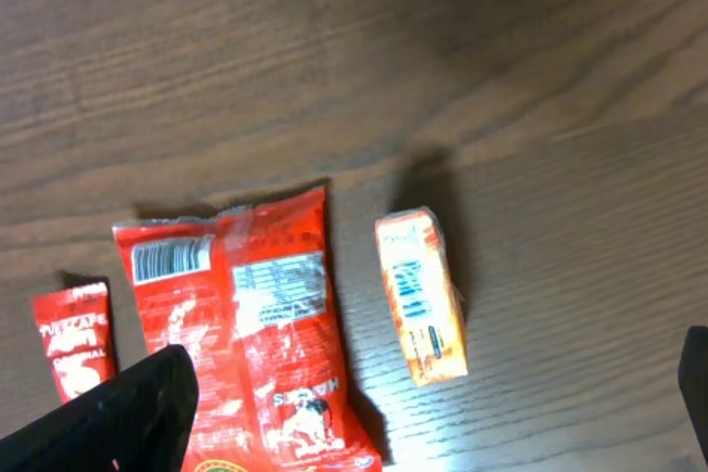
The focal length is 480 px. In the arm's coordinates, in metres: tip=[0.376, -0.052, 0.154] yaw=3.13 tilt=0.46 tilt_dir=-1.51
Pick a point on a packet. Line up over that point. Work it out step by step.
Packet: pixel (418, 285)
Going straight down, the gripper lands at: (435, 291)
Offset right in the picture ≈ -0.007 m
Offset up in the picture ≈ 0.003 m
Picture right, in the arm's axes = (cos(yaw), sin(yaw)) = (cos(3.13), sin(3.13)) = (-1.000, 0.012)
Picture up, in the arm's axes = (-sin(yaw), cos(yaw)) = (-0.012, -1.000)
Move = offset right × picture right + offset up × picture up = -0.007 × (-1.000, 0.012) + 0.003 × (-0.012, -1.000) = (0.007, -0.003) m
Goal = tip + move = (0.376, -0.052) + (0.007, -0.003) = (0.383, -0.055) m
Length of the move = √(0.007² + (-0.003)²) = 0.008 m
Lined up to begin with (within 0.02 m)? 0.008 < 0.02, so yes
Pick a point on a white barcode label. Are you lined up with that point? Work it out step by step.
White barcode label: pixel (167, 258)
Going straight down, the gripper lands at: (435, 291)
Offset right in the picture ≈ -0.131 m
Offset up in the picture ≈ 0.011 m
Picture right, in the arm's axes = (cos(yaw), sin(yaw)) = (cos(3.13), sin(3.13)) = (-1.000, 0.012)
Picture up, in the arm's axes = (-sin(yaw), cos(yaw)) = (-0.012, -1.000)
Move = offset right × picture right + offset up × picture up = -0.131 × (-1.000, 0.012) + 0.011 × (-0.012, -1.000) = (0.131, -0.013) m
Goal = tip + move = (0.376, -0.052) + (0.131, -0.013) = (0.507, -0.065) m
Length of the move = √(0.131² + (-0.013)²) = 0.132 m
Lined up (within 0.02 m)? 0.132 ≥ 0.02, so no
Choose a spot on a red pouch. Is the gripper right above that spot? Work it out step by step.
Red pouch: pixel (70, 310)
Going straight down, the gripper lands at: (435, 291)
Offset right in the picture ≈ -0.198 m
Offset up in the picture ≈ -0.019 m
Picture right, in the arm's axes = (cos(yaw), sin(yaw)) = (cos(3.13), sin(3.13)) = (-1.000, 0.012)
Picture up, in the arm's axes = (-sin(yaw), cos(yaw)) = (-0.012, -1.000)
Move = offset right × picture right + offset up × picture up = -0.198 × (-1.000, 0.012) + (-0.019) × (-0.012, -1.000) = (0.198, 0.017) m
Goal = tip + move = (0.376, -0.052) + (0.198, 0.017) = (0.574, -0.035) m
Length of the move = √(0.198² + 0.017²) = 0.199 m
Lined up (within 0.02 m)? 0.199 ≥ 0.02, so no
